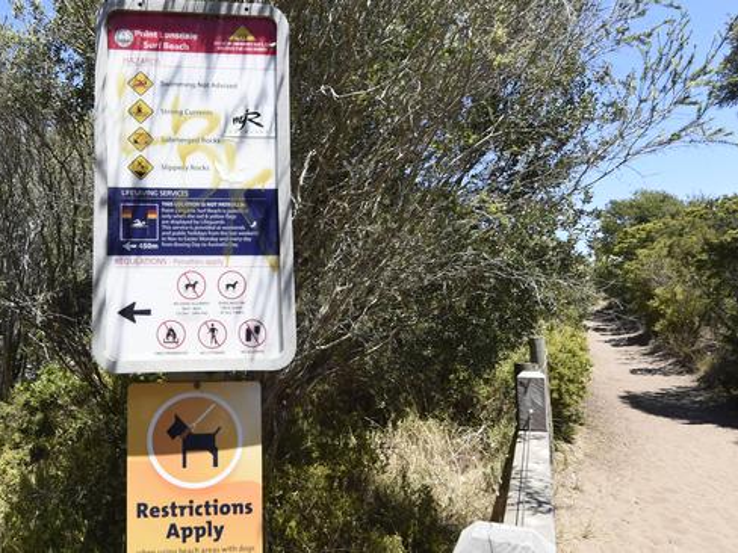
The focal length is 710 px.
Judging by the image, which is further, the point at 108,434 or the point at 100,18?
the point at 108,434

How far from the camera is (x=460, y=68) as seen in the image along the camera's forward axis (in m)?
3.61

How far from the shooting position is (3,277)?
17.0 ft

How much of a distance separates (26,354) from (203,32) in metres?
8.54

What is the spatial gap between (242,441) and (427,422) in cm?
608

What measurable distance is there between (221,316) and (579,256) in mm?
6344

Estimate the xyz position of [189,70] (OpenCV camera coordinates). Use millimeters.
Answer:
(-551, -634, 2185)

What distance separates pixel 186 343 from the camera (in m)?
2.13

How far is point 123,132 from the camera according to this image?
7.06ft

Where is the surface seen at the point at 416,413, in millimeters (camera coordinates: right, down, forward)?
(536, 1541, 8048)

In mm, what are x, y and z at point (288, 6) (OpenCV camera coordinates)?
(-407, -1356, 3580)

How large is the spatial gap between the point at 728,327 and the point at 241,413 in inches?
646

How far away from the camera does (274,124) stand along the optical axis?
226 cm

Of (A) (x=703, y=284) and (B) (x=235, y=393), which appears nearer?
(B) (x=235, y=393)

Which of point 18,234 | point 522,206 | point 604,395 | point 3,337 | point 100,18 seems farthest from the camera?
point 604,395

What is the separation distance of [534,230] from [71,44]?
10.6 ft

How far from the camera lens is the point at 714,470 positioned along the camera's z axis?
10026 mm

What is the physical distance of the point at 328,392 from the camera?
674 cm

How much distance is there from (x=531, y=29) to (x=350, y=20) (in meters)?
1.07

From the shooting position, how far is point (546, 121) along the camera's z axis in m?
5.16

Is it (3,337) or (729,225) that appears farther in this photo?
(729,225)

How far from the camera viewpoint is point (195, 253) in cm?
213

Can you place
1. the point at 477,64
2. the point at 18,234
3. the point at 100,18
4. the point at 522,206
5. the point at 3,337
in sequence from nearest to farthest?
the point at 100,18, the point at 477,64, the point at 522,206, the point at 18,234, the point at 3,337
